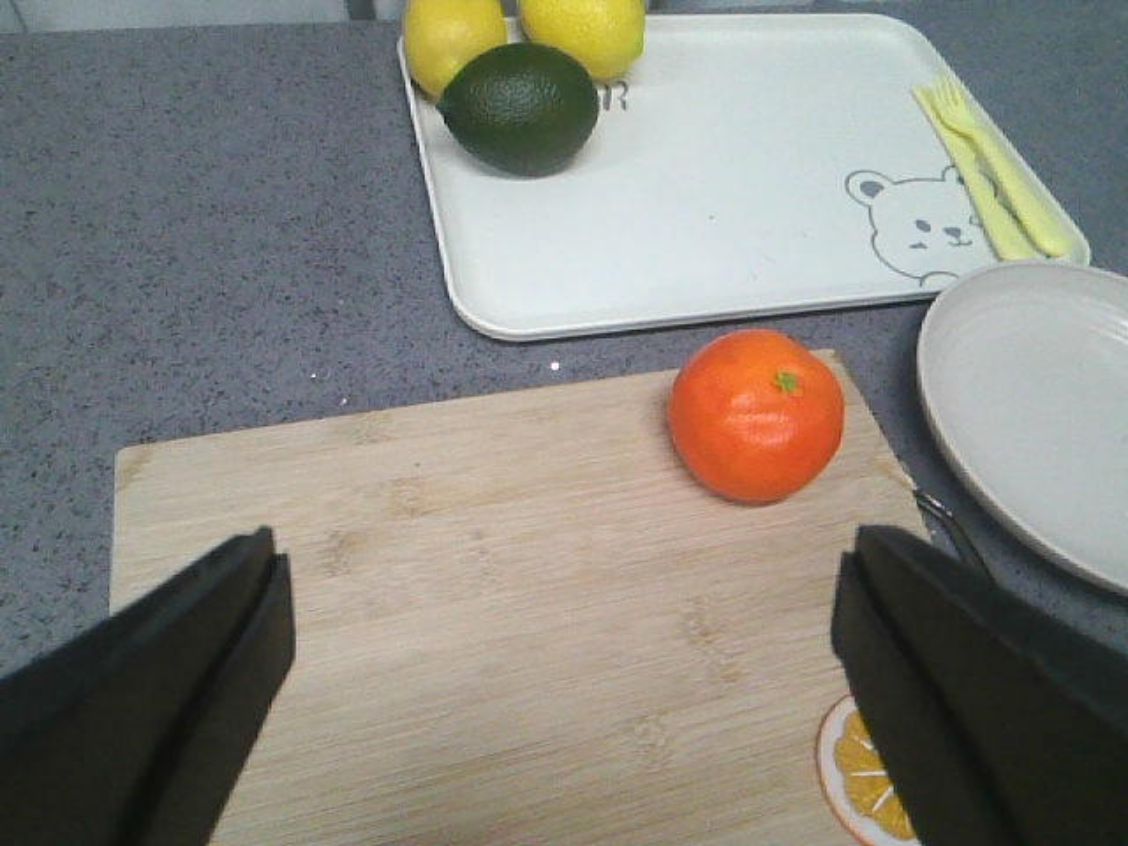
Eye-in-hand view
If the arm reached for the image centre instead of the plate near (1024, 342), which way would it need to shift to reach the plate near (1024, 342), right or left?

Right.

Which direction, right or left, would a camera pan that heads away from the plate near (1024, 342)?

Left.

